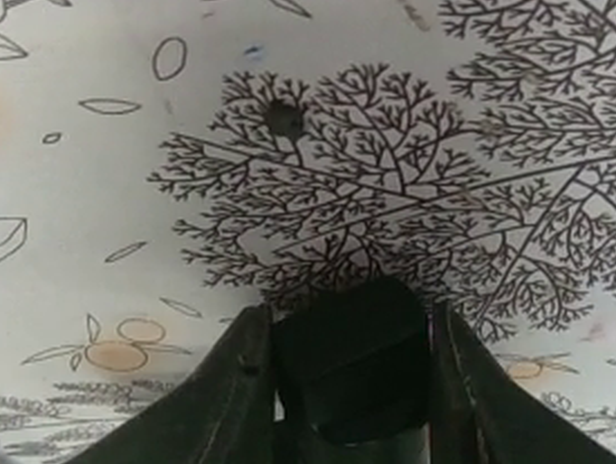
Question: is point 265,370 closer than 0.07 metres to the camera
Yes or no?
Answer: No

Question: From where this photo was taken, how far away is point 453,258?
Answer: Maybe 14 centimetres.

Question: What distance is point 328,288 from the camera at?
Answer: 15 centimetres or so.

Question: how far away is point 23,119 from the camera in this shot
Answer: Maybe 12 centimetres.

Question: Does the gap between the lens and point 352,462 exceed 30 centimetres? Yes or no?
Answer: No

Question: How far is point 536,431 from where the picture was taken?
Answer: Close to 9 centimetres.

